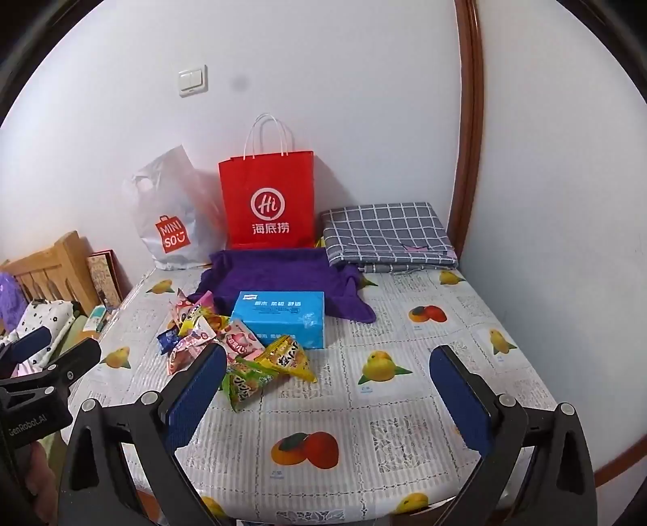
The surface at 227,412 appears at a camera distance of 29.0 centimeters.
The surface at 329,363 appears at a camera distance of 37.6 centimeters.
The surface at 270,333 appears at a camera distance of 38.4 centimeters.
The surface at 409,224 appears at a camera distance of 67.9 centimeters.
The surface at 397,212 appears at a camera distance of 69.7 centimeters.
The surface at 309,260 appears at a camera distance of 63.1 centimeters.
